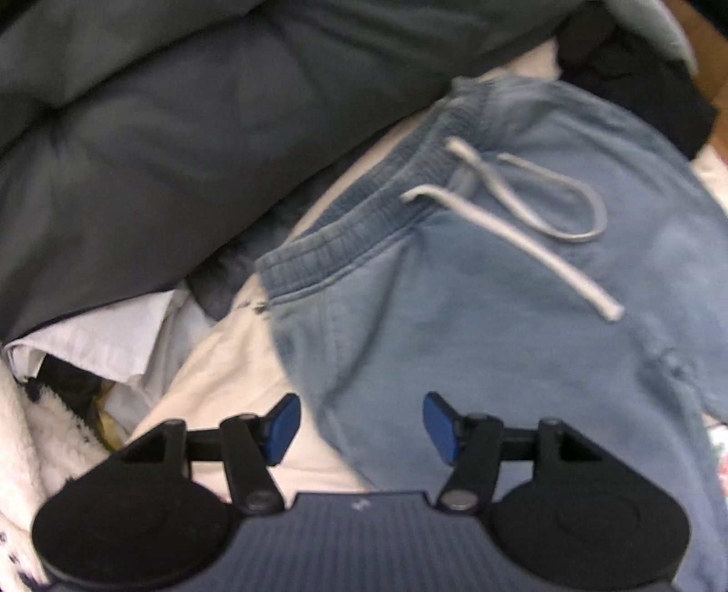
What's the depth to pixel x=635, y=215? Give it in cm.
Approx. 24.8 cm.
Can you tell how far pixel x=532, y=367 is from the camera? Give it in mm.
Approx. 250 mm.
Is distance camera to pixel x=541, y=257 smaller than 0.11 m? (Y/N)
N.
